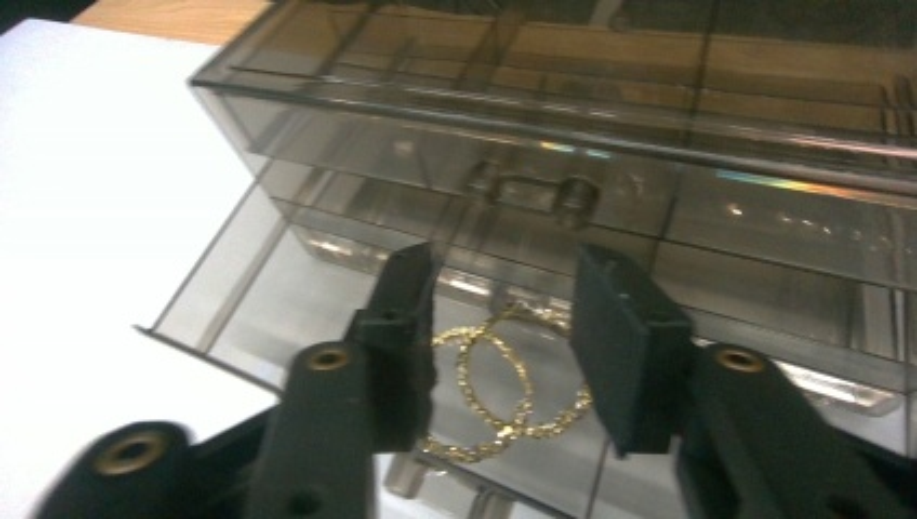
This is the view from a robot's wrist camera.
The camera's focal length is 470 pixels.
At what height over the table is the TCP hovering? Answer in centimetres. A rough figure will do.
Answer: The fingertips are 9 cm off the table.
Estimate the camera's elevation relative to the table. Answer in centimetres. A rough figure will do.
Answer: The camera is 18 cm above the table.
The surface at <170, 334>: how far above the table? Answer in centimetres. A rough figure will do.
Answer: Relative to the table, the height of the surface at <170, 334> is 0 cm.
